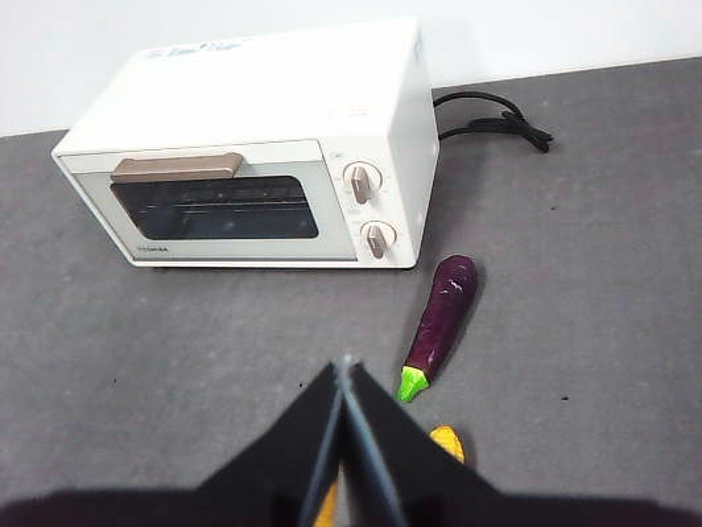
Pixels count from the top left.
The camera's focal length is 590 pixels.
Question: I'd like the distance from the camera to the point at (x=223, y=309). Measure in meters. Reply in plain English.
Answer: 0.687 m.

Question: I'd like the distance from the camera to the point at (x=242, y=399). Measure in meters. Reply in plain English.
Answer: 0.597 m.

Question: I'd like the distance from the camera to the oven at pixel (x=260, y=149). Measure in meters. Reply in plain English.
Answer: 0.551 m.

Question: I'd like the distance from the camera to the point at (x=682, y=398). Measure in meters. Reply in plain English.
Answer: 0.501 m.

